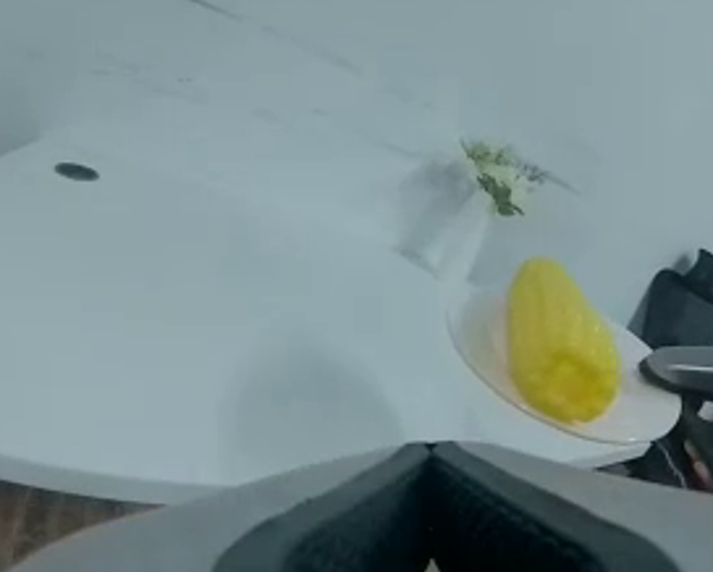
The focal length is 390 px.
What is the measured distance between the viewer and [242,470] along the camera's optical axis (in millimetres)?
245

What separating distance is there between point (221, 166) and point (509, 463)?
72.1cm

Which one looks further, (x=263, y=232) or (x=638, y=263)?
(x=638, y=263)

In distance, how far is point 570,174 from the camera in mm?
928

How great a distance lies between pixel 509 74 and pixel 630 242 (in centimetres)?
77.9

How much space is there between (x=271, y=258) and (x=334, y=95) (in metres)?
0.344

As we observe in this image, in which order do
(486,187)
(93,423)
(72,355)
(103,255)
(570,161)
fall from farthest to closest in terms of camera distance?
1. (570,161)
2. (486,187)
3. (103,255)
4. (72,355)
5. (93,423)

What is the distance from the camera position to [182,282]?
0.416 metres

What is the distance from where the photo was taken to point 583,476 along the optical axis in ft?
0.264

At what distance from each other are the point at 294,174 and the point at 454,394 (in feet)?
1.695

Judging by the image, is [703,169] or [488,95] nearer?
[488,95]

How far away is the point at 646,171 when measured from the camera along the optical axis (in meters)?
1.008

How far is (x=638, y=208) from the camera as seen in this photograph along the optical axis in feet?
3.514

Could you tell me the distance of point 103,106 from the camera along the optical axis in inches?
23.31

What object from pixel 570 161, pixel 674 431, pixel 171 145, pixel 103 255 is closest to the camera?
pixel 674 431

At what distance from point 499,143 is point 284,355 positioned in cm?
71.5

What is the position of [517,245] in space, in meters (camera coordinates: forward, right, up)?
(0.989, 0.427, 0.106)

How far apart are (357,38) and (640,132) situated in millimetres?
885

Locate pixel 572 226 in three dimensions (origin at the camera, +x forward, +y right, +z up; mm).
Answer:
(1017, 617, 165)

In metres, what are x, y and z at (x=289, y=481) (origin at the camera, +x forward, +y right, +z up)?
(0.093, -0.017, -0.047)

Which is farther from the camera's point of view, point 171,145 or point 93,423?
point 171,145

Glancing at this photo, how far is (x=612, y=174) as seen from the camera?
96.9 cm

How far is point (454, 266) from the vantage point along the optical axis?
0.789m
